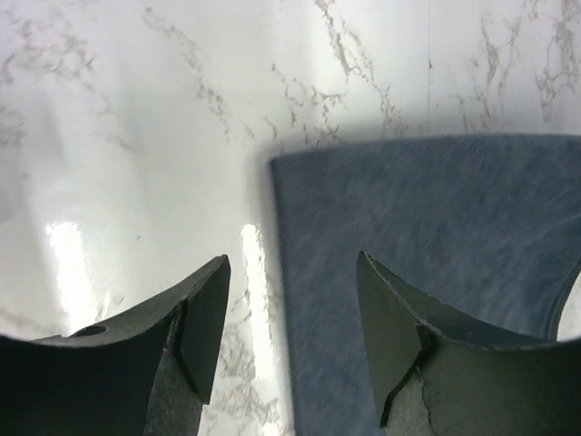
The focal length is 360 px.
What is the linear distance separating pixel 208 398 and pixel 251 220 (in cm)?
13.4

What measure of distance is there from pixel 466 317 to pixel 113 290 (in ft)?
0.634

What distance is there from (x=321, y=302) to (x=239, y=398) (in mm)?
90

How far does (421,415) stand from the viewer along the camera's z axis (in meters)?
0.075

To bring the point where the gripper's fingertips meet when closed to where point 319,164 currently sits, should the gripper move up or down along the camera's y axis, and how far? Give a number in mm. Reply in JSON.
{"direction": "up", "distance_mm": 55}

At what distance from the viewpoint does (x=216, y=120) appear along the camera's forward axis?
21.6 cm

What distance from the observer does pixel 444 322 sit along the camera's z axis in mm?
80

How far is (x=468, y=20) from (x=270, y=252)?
0.244 metres

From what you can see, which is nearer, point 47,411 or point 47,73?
point 47,411

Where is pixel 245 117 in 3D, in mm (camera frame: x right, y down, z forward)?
(-31, -64, 223)

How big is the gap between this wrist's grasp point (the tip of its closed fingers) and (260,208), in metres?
0.094

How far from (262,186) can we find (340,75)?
0.310ft

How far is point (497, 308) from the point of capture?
337mm

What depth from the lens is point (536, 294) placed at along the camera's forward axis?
0.351m

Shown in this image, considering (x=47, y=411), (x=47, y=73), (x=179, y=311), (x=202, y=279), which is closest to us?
(x=47, y=411)

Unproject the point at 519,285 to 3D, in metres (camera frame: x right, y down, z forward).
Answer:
(0.216, 0.064, 0.340)

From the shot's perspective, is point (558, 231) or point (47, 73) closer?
point (47, 73)

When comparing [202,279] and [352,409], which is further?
[352,409]

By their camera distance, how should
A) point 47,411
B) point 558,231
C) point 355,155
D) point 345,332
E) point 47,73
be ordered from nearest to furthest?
point 47,411, point 47,73, point 355,155, point 345,332, point 558,231

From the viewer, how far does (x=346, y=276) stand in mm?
263

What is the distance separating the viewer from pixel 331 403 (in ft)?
0.903

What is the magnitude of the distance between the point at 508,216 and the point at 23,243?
353mm

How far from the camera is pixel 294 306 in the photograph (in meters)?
0.256

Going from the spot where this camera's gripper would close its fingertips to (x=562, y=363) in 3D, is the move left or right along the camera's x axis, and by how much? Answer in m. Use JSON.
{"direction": "right", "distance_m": 0.032}

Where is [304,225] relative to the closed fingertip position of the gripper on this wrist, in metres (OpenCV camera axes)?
(0.008, -0.014, 0.095)

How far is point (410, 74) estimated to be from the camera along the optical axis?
0.881 ft

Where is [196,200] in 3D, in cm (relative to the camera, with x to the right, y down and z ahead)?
(-6.1, -1.2, 21.9)
